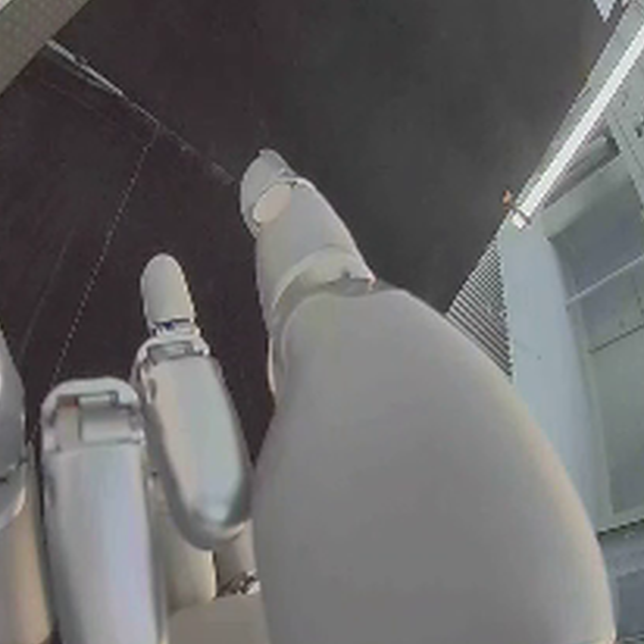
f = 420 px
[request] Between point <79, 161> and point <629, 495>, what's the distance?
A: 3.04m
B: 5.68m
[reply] A
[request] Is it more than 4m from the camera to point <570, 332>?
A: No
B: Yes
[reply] A
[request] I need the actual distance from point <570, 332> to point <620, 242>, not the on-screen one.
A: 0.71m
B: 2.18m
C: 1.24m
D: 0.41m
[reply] A
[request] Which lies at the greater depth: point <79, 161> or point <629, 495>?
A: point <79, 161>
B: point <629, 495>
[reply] B
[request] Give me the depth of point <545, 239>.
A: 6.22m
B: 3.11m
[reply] B
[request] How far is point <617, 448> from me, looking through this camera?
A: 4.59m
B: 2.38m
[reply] B
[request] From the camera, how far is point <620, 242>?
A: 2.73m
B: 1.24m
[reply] A
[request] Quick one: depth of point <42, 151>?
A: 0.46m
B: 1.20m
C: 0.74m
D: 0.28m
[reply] C
